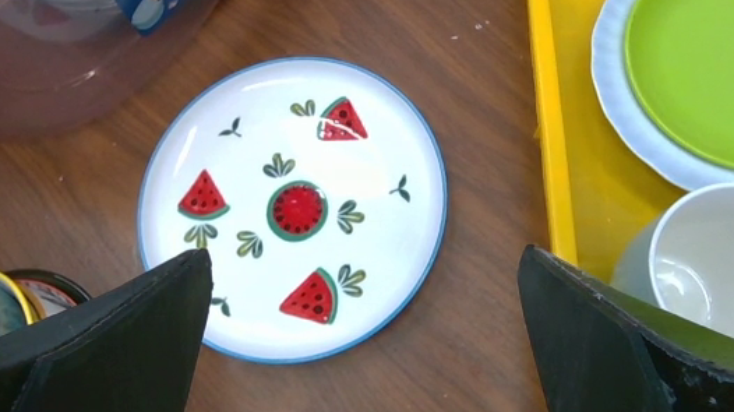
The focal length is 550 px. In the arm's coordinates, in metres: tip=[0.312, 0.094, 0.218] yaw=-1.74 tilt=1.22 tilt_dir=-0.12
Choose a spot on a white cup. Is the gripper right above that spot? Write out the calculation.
White cup: at (717, 261)
Spot straight below the gripper: (407, 332)
Offset right in the image ≈ 0.174 m
Offset up in the image ≈ 0.032 m
Image right, in the arm's axes = (cos(yaw), sin(yaw)) = (cos(-1.74), sin(-1.74)) = (-0.168, -0.986)
Image up, in the arm's axes = (-sin(yaw), cos(yaw)) = (0.986, -0.168)
Move = offset right × image right + offset up × image up = 0.174 × (-0.168, -0.986) + 0.032 × (0.986, -0.168) = (0.002, -0.177) m
New position = tip + move = (0.312, 0.094) + (0.002, -0.177) = (0.314, -0.083) m
Length of the move = √(0.002² + (-0.177)²) = 0.177 m
Lined up (within 0.02 m)? 0.177 ≥ 0.02, so no
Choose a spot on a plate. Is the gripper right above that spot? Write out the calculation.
Plate: at (299, 171)
Spot straight below the gripper: (407, 332)
Offset right in the image ≈ -0.071 m
Offset up in the image ≈ 0.107 m
Image right, in the arm's axes = (cos(yaw), sin(yaw)) = (cos(-1.74), sin(-1.74)) = (-0.168, -0.986)
Image up, in the arm's axes = (-sin(yaw), cos(yaw)) = (0.986, -0.168)
Move = offset right × image right + offset up × image up = -0.071 × (-0.168, -0.986) + 0.107 × (0.986, -0.168) = (0.117, 0.052) m
New position = tip + move = (0.312, 0.094) + (0.117, 0.052) = (0.429, 0.146) m
Length of the move = √(0.117² + 0.052²) = 0.128 m
Lined up (within 0.02 m)? 0.128 ≥ 0.02, so no
